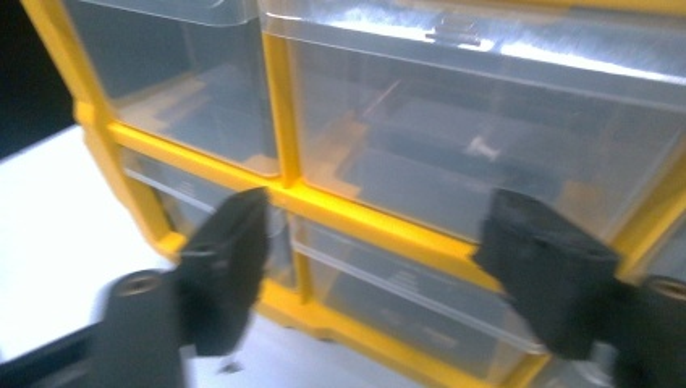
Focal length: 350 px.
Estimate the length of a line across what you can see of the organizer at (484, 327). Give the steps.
Physical size ≈ 11.1 cm
Edge pixels: (293, 245), (524, 353)
Size in the image = √((524 − 293)² + (353 − 245)²) = 255 px
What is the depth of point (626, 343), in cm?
6.2
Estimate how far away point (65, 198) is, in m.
0.325
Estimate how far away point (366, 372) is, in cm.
21.0
